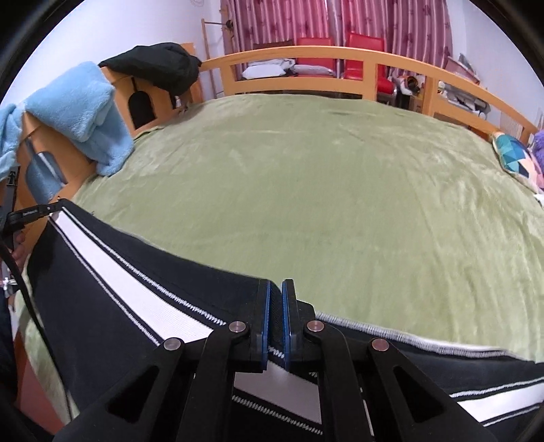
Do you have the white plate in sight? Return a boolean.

false

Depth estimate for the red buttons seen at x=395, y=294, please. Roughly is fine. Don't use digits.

no red buttons visible

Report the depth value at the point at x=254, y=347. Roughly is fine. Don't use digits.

sixty-seven millimetres

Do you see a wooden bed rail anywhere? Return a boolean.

true

